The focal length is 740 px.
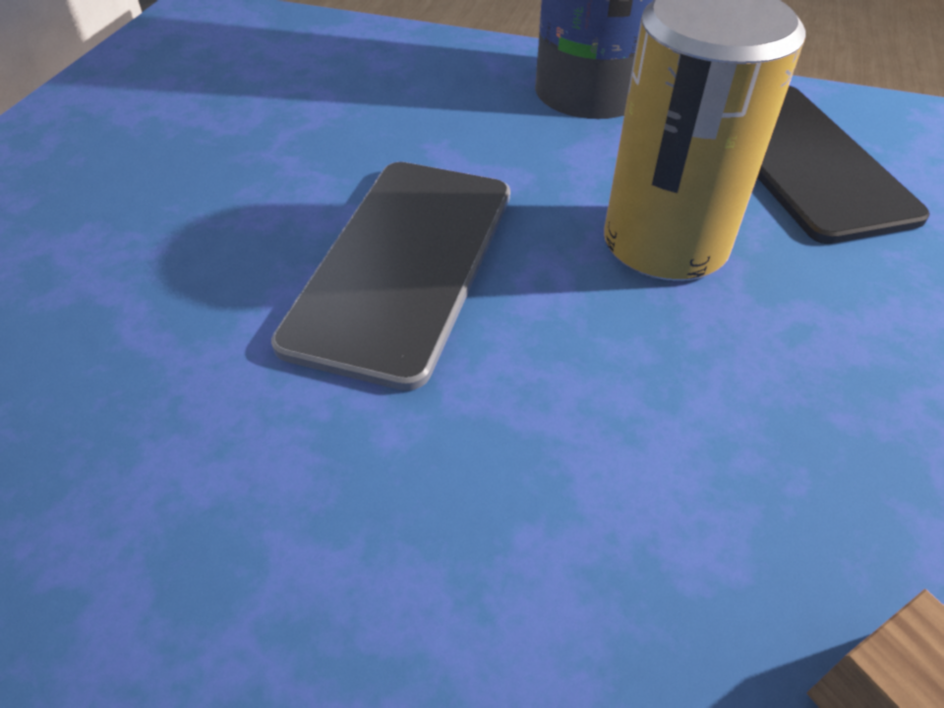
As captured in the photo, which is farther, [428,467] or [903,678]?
[428,467]

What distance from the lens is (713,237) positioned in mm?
353

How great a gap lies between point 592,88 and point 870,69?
6.546 feet

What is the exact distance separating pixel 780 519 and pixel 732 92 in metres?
0.169

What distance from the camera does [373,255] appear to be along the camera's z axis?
0.376 meters

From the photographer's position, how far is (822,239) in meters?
0.394

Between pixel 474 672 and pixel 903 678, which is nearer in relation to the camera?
pixel 903 678

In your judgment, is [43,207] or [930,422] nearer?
[930,422]

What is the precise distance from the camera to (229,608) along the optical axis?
0.262 meters

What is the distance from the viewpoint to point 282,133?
0.465 m

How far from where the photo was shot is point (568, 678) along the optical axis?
0.246 metres

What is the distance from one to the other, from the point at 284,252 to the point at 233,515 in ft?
0.509

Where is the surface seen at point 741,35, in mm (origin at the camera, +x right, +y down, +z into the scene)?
(106, -125, 291)

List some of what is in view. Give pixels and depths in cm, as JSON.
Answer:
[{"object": "phone", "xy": [832, 179], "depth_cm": 42.2}]

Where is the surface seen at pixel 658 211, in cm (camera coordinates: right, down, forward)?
(8.6, -6.6, 34.5)

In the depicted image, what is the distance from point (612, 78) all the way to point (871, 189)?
6.43 inches

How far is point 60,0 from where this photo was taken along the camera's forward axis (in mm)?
568

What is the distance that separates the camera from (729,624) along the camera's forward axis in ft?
0.850
